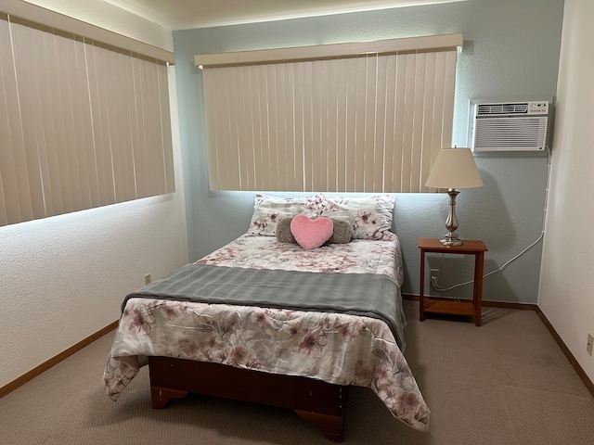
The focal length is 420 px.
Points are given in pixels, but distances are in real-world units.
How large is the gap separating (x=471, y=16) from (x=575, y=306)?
7.09 feet

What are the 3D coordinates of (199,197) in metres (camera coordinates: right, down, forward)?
(-0.93, -0.24, 4.04)

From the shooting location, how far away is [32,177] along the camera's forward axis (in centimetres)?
239

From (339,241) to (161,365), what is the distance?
1560 millimetres

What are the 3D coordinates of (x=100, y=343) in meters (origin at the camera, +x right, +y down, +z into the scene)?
(-1.36, 0.84, 2.94)

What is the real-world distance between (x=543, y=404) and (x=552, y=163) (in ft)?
5.81

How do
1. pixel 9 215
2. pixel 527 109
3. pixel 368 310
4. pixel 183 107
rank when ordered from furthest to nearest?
1. pixel 183 107
2. pixel 527 109
3. pixel 9 215
4. pixel 368 310

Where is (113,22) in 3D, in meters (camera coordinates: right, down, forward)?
(-1.32, -1.44, 3.04)

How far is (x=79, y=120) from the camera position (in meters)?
2.69

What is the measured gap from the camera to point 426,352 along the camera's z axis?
2.75m

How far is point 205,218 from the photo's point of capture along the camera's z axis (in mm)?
4059

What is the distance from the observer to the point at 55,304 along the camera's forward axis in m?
2.64

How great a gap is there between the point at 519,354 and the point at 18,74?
3.39m

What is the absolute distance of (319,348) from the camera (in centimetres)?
189

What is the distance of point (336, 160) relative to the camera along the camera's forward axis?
3.55 meters

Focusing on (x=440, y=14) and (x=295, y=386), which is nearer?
(x=295, y=386)

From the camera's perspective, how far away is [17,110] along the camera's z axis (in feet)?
7.47

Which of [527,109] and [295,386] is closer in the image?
[295,386]

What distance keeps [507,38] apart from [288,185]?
201 cm

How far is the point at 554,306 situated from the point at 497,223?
734 mm

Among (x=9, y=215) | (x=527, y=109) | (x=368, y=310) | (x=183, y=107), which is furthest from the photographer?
(x=183, y=107)

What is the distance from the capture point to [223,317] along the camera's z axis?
2.00 m
